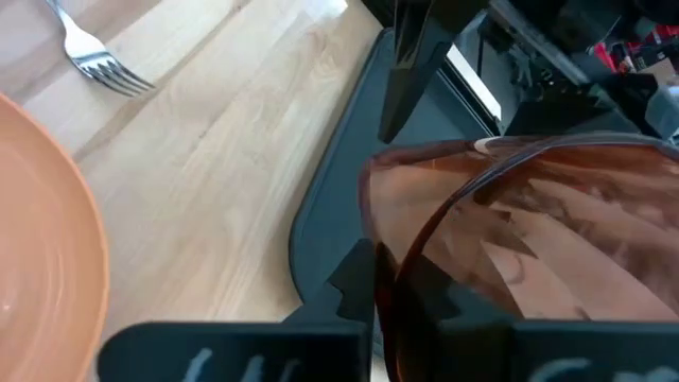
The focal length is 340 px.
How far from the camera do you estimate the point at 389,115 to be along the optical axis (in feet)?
0.521

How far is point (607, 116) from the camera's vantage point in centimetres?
16.4

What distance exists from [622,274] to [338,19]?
1.421 feet

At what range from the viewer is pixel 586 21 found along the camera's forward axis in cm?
15.5

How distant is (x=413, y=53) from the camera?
6.01 inches

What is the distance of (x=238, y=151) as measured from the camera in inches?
11.48

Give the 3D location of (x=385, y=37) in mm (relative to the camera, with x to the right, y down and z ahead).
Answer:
(64, -217, 482)

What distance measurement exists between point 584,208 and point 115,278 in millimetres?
243

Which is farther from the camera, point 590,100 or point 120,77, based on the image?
point 120,77

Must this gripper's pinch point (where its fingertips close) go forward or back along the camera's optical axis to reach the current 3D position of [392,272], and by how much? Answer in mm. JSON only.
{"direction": "back", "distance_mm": 25}

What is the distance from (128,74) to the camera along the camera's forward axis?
25.0 cm

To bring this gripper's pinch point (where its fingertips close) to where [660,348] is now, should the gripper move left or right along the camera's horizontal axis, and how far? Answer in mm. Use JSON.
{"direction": "right", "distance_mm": 22}

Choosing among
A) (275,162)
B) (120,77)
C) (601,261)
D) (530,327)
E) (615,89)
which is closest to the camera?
(530,327)

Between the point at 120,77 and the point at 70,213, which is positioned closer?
the point at 70,213

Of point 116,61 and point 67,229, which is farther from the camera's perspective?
point 116,61

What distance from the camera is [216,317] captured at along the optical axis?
23.9cm

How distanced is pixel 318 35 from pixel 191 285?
31.7 cm

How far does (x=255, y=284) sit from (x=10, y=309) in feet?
0.452

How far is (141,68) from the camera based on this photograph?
0.257 meters

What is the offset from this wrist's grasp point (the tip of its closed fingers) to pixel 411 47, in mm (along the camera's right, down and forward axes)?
(22, -85, 48)

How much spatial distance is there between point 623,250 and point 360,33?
1.436 ft

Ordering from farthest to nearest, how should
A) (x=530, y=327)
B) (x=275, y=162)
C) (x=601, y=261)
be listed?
1. (x=275, y=162)
2. (x=601, y=261)
3. (x=530, y=327)

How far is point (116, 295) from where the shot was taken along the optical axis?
0.673 feet

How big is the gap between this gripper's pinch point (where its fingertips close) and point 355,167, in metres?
0.275

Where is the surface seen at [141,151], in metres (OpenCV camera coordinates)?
(-0.140, -0.028, 0.240)

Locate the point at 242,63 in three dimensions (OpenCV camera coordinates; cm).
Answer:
(-9.2, -12.1, 32.3)

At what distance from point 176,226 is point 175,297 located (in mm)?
48
